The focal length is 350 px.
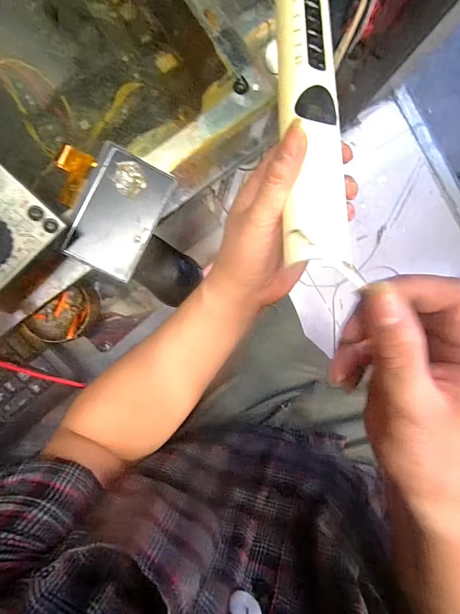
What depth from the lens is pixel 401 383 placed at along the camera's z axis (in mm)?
167

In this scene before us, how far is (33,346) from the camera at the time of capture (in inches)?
15.80

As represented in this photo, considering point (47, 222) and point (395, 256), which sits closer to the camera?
point (47, 222)

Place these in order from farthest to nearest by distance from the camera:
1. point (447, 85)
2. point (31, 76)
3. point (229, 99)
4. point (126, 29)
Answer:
point (447, 85) → point (126, 29) → point (31, 76) → point (229, 99)

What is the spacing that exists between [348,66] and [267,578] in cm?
121.7

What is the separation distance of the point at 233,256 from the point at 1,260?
6.89 inches

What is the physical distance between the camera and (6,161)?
0.35 metres

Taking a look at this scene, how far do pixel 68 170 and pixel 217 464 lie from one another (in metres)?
0.33

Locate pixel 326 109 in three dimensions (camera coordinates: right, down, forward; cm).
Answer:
(7.3, -14.8, 26.0)

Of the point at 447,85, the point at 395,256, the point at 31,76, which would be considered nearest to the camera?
the point at 31,76

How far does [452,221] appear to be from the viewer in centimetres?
125.5

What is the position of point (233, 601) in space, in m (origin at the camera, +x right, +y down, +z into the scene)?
(0.002, 0.209, 0.245)

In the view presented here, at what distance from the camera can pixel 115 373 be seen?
343 mm

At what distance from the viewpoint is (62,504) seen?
0.26m

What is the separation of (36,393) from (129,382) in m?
0.15

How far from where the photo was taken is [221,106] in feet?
1.05

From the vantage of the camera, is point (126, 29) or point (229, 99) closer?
point (229, 99)

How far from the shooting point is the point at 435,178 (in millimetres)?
1250

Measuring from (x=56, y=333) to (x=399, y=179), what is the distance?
122.3 cm

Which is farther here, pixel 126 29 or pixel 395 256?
pixel 395 256

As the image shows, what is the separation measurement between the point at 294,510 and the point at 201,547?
0.382 ft

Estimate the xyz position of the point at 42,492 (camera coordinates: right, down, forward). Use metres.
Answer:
(-0.140, 0.138, 0.258)

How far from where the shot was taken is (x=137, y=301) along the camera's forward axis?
1.408 ft
